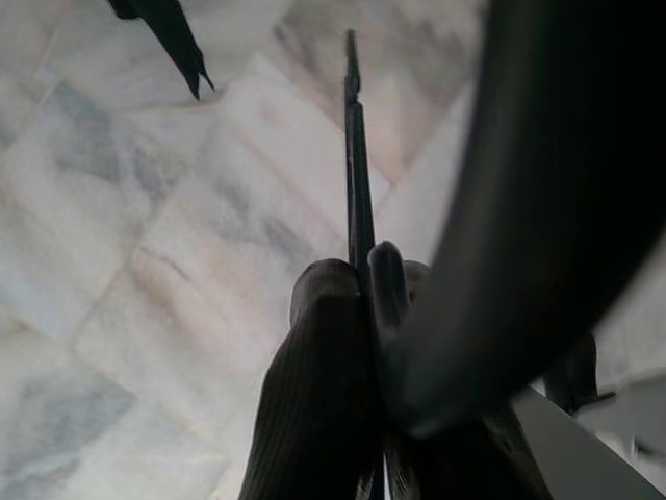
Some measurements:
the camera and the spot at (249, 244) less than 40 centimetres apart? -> no
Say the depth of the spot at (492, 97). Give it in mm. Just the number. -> 114
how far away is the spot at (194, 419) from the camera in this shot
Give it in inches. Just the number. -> 25.8
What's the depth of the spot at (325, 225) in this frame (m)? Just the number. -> 0.666
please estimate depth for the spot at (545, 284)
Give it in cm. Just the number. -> 7.4
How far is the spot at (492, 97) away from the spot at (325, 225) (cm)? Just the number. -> 55.4
